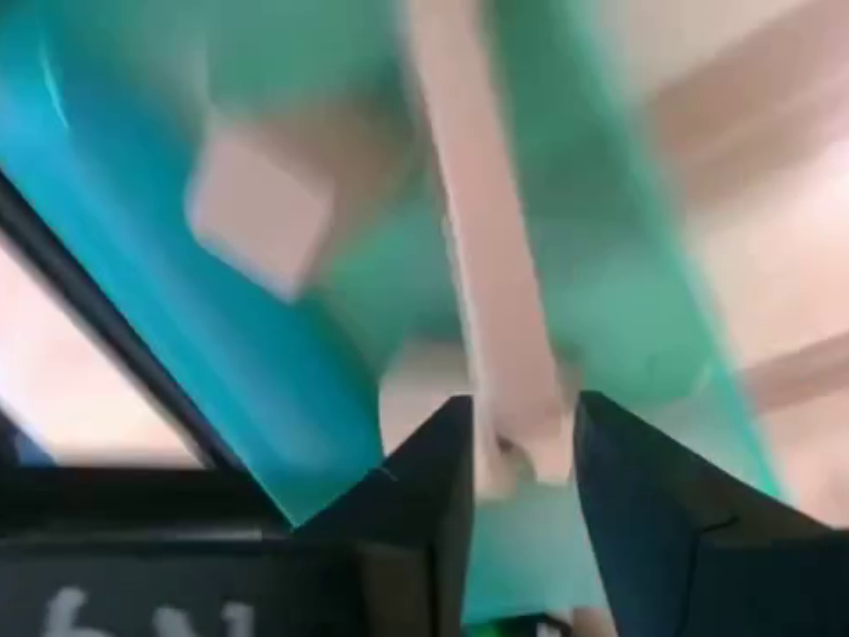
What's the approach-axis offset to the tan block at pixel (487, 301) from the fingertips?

0.011 m.

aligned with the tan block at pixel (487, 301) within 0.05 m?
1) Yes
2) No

1

